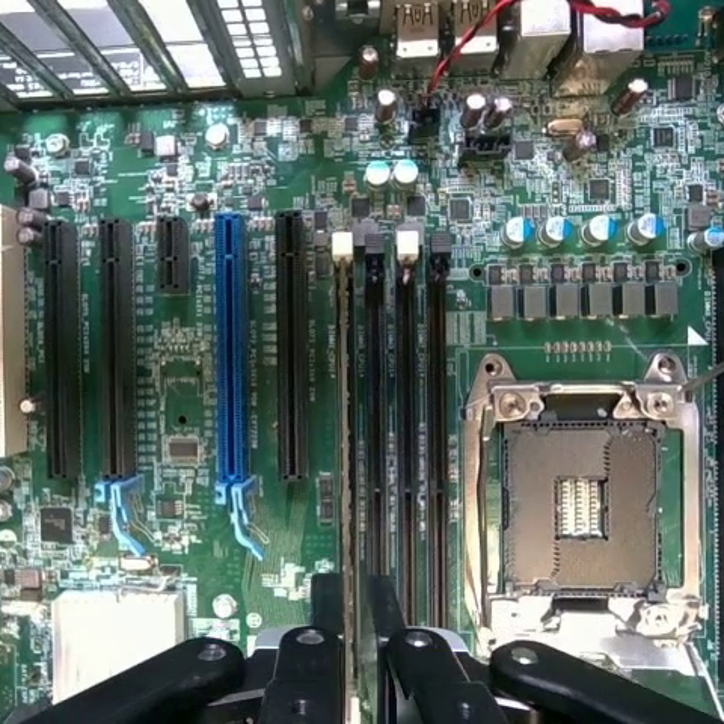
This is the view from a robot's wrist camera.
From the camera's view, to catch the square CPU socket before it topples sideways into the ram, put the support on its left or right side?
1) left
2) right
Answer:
1) left
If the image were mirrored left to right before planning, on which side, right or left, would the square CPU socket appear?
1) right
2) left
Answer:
2) left
